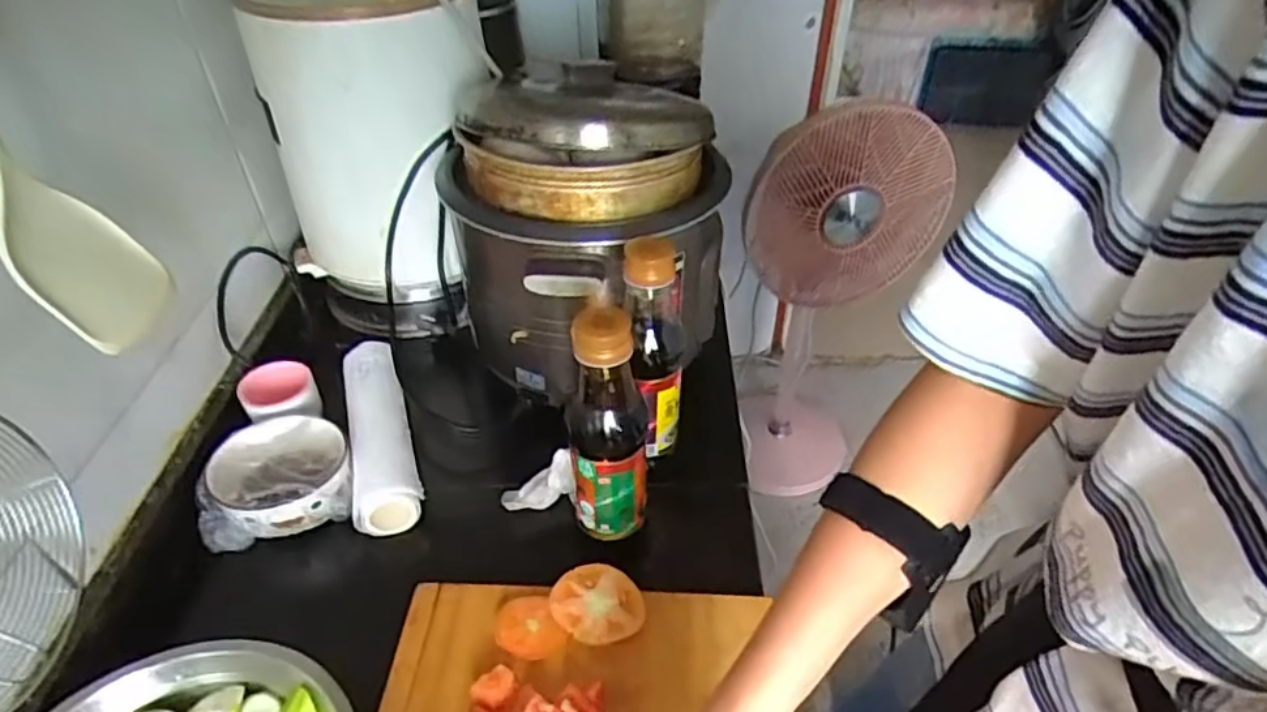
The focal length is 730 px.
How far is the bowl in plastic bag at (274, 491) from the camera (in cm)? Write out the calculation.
Edge pixels: (196, 488), (352, 488)
Actual size ~ 14.7 cm
Size in the image = 352 - 196 = 156 px
Distance from the camera = focal length * actual size / size in the image = 730 * 14.7 / 156 = 68.8 cm
